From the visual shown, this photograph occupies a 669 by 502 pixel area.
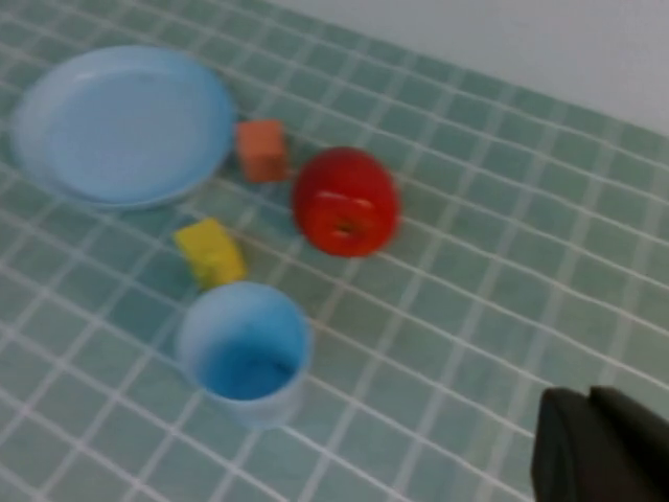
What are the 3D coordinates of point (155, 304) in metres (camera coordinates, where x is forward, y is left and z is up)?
(0.466, 0.126, -0.034)

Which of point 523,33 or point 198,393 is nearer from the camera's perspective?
point 198,393

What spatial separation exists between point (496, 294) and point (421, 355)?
0.250 feet

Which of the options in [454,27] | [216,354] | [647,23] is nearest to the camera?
[216,354]

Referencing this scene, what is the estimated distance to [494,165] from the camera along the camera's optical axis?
0.532 metres

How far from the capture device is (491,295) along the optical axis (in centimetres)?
47.1

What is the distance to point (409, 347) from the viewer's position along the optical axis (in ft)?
1.477

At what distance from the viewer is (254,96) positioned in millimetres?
570

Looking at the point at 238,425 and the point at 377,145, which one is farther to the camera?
the point at 377,145

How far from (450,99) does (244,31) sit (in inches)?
8.24

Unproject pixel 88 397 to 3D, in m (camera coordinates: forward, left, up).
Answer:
(0.433, 0.162, -0.095)

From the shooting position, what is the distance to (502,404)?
430 millimetres

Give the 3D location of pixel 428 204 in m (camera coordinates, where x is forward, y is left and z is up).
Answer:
(0.513, -0.083, 0.044)

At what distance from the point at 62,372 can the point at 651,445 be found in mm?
423

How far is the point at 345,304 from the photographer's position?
46.6cm

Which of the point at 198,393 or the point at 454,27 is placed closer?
the point at 198,393

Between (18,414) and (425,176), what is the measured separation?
35.2cm

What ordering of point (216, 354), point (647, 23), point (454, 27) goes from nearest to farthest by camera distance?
point (216, 354), point (647, 23), point (454, 27)

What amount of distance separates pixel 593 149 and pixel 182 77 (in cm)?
36.5

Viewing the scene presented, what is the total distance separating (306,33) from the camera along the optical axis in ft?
2.004

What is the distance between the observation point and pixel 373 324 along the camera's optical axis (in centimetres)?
45.9

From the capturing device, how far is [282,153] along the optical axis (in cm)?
50.2

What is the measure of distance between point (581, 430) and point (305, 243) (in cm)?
40.4
